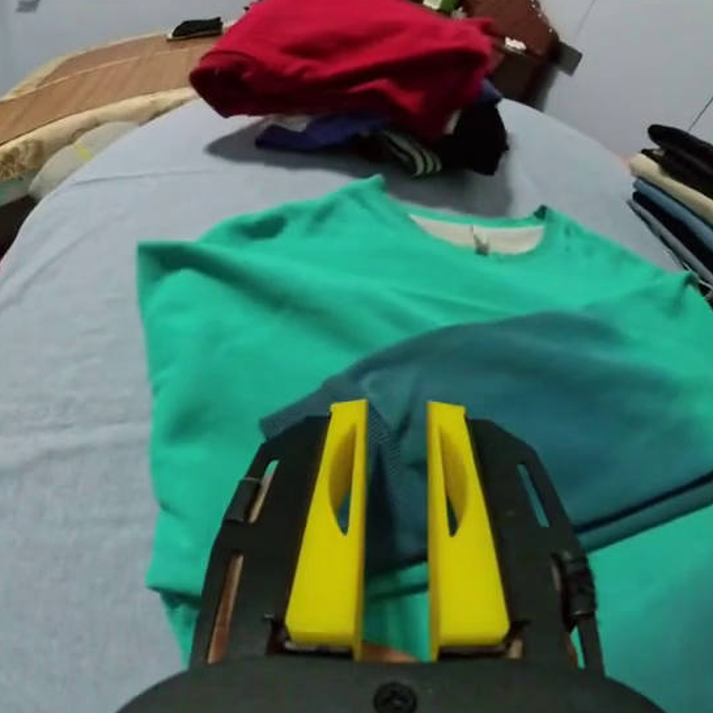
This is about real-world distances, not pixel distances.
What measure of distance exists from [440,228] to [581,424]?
0.827 ft

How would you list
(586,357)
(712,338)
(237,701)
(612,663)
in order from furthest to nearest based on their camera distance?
(712,338) → (586,357) → (612,663) → (237,701)

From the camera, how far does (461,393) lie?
257 mm

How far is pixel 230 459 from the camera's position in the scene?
21.9 cm

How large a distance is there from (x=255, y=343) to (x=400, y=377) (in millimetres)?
109

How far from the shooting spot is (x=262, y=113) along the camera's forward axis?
428 millimetres

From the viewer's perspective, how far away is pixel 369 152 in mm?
466

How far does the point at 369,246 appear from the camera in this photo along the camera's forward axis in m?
0.35

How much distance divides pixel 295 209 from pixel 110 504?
304mm

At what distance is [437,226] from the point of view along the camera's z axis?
393mm

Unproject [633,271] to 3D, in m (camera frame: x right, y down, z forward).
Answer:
(0.388, -0.137, 0.430)

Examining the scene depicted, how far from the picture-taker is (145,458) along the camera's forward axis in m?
0.23

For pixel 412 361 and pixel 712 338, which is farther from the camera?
pixel 712 338

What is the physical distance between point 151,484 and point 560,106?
1.64 metres

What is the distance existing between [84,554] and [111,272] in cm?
24.8

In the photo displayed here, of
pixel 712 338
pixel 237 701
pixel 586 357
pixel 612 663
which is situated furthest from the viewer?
pixel 712 338

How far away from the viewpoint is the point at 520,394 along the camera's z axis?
272 millimetres

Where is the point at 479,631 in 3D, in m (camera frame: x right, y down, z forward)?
(0.022, 0.050, 0.053)

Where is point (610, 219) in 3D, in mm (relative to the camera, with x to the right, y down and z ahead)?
(425, -254, 524)

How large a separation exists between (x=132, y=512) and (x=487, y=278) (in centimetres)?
36.6

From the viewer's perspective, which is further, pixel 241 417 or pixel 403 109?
pixel 403 109

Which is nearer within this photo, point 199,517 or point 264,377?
point 199,517

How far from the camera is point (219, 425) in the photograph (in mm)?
230
